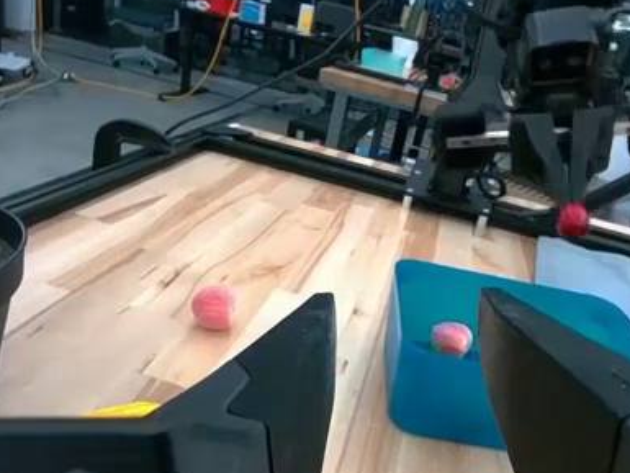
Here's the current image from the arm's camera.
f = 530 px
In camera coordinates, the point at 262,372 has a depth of 7.1 cm.
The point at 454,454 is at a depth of 33.2 cm.
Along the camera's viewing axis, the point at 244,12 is 368.7 cm out.
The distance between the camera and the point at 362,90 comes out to 199.2 cm.
